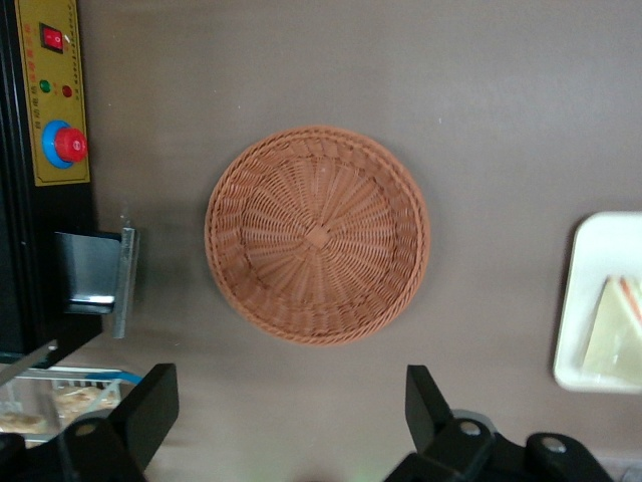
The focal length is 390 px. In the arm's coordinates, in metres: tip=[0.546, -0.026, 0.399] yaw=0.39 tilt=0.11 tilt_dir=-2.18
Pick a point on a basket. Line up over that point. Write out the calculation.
Basket: at (317, 228)
Where the gripper would land: (337, 222)
Offset right in the picture ≈ -0.028 m
Offset up in the picture ≈ -0.008 m
Picture right, in the arm's axes = (cos(yaw), sin(yaw)) = (cos(0.39), sin(0.39)) = (0.925, 0.380)
Picture up, in the arm's axes = (-sin(yaw), cos(yaw)) = (-0.380, 0.925)
Move = offset right × picture right + offset up × picture up = -0.028 × (0.925, 0.380) + (-0.008) × (-0.380, 0.925) = (-0.023, -0.018) m
New position = tip + move = (0.546, -0.026) + (-0.023, -0.018) = (0.523, -0.044) m
Distance to move = √((-0.023)² + (-0.018)²) = 0.029 m
Already lined up (within 0.02 m)? 0.029 ≥ 0.02, so no
